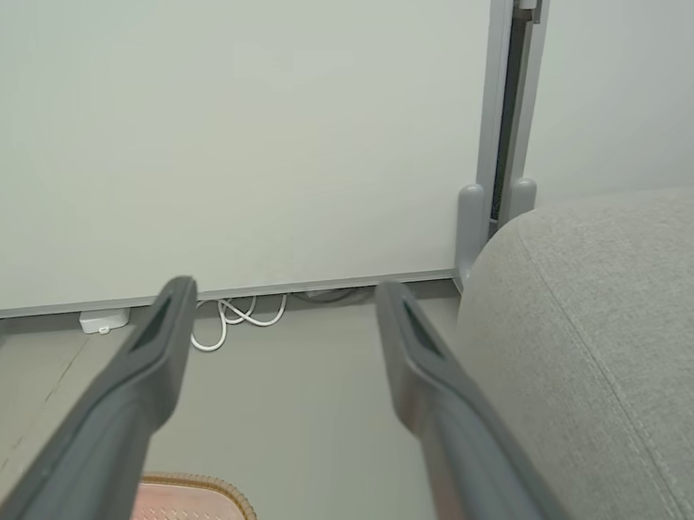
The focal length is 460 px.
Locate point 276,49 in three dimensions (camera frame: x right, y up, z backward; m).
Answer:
(-0.100, 0.292, -0.629)

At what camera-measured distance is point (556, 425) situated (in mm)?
311

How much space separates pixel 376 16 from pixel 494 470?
66.1 centimetres

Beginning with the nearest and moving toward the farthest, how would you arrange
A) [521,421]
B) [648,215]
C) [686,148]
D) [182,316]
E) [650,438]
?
[182,316] < [650,438] < [521,421] < [648,215] < [686,148]

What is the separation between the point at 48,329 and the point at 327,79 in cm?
76.4

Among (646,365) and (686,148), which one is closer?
(646,365)

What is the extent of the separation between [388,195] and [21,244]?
2.155ft

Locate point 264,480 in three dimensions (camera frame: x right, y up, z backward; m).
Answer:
(-0.112, -0.300, -0.598)

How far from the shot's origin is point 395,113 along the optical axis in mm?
692

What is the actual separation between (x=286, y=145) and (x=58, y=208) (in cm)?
40.9

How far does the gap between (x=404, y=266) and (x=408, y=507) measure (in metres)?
0.406

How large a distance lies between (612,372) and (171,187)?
2.131ft

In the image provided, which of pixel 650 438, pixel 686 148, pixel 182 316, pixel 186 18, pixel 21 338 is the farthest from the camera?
pixel 21 338

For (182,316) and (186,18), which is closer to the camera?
(182,316)

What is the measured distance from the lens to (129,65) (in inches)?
24.34

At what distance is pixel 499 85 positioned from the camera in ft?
2.251

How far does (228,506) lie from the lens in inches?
16.62

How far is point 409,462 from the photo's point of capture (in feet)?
2.026

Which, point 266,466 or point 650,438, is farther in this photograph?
point 266,466

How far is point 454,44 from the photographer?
649 mm

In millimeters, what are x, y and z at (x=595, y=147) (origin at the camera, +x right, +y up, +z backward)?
(380, 174, -748)

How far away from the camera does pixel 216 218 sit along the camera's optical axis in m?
0.759

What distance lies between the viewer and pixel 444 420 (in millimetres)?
72
